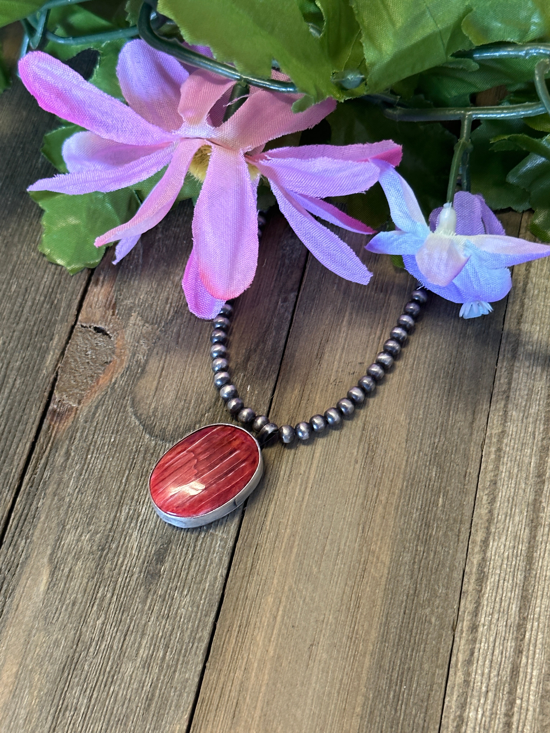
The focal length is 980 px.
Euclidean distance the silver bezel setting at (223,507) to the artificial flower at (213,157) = 112 millimeters
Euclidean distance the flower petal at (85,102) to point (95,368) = 103 millimeters
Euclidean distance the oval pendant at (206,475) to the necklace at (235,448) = 13 millimeters
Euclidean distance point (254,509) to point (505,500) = 84 millimeters
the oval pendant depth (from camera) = 317 millimeters
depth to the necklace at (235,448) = 321 millimeters
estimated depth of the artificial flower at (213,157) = 278 millimeters
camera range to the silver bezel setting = 315 millimeters
